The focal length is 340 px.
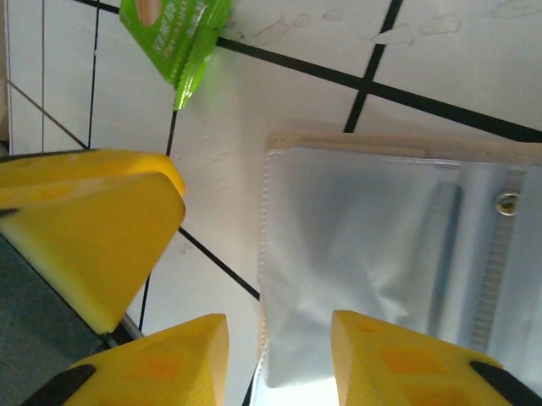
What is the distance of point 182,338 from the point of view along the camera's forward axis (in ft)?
0.246

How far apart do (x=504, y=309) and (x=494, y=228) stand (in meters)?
0.023

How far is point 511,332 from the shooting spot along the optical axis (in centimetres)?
9.2

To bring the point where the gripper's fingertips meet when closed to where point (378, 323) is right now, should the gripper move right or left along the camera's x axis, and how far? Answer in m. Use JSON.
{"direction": "right", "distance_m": 0.024}

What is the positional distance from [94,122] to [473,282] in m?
0.251

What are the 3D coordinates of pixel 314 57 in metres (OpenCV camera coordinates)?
(0.016, -0.054, 0.120)

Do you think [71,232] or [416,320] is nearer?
[71,232]

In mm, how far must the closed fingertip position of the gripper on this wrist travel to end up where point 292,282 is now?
46

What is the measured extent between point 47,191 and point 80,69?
0.207m

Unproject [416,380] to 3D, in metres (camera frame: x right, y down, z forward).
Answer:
(0.025, 0.030, 0.058)

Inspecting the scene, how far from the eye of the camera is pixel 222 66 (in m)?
0.150

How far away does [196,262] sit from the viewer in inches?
7.27

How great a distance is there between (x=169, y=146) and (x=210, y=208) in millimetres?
45

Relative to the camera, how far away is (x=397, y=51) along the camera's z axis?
0.102 meters

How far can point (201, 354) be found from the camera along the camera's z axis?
0.068 meters

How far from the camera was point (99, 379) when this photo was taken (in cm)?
6.0

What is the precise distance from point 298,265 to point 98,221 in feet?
0.259

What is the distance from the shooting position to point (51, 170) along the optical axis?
0.103 meters

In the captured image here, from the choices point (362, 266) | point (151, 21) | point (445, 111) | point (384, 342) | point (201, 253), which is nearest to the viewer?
point (384, 342)

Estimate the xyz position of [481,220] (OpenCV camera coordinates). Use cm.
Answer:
(5.9, 0.4, 9.3)

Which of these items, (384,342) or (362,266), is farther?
(362,266)

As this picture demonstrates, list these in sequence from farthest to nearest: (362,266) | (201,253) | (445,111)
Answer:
(201,253), (362,266), (445,111)

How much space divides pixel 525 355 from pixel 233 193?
0.392ft

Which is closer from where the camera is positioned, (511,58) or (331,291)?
(511,58)

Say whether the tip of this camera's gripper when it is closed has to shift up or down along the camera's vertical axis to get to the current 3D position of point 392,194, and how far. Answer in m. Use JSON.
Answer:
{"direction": "up", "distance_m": 0.038}

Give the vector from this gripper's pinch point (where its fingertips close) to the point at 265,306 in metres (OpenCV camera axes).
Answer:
(-0.004, 0.011, 0.058)

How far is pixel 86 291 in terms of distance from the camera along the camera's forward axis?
7.6cm
